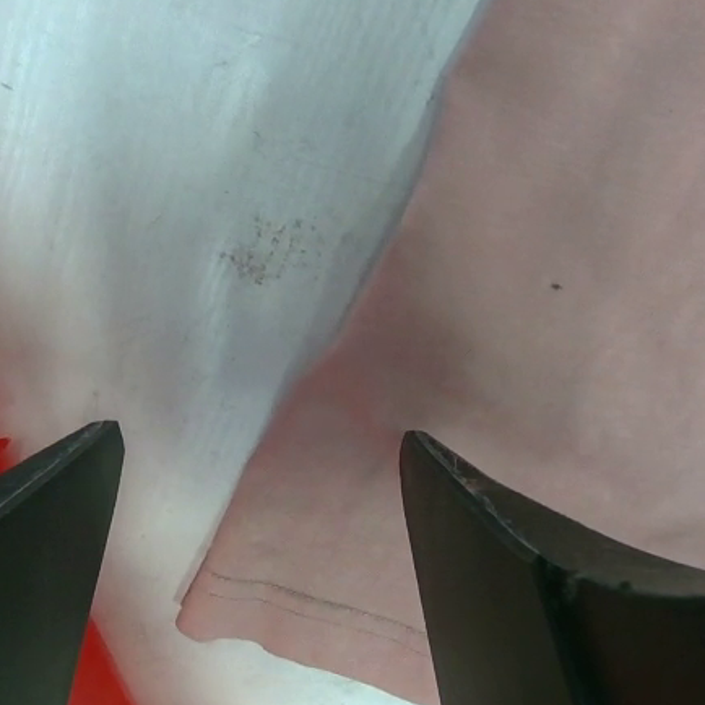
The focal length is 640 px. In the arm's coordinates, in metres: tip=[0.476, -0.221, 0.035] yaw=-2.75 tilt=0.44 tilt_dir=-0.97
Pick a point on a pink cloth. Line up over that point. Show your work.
Pink cloth: pixel (580, 306)
Going straight down, the gripper lands at: (268, 404)
Gap right in the image ≈ 0.073 m
Gap up in the image ≈ 0.029 m
Image right, in the arm's axes = (cos(yaw), sin(yaw)) = (cos(-2.75), sin(-2.75)) = (-0.924, -0.382)
Image up, in the arm's axes = (-sin(yaw), cos(yaw)) = (0.382, -0.924)
Move = gap right × image right + gap up × image up = 0.073 × (-0.924, -0.382) + 0.029 × (0.382, -0.924) = (-0.056, -0.055) m
Target = tip + move = (0.476, -0.221) + (-0.056, -0.055) = (0.420, -0.276) m
Length of the move = √((-0.056)² + (-0.055)²) = 0.078 m
Lined up already (within 0.02 m)? 0.078 ≥ 0.02, so no
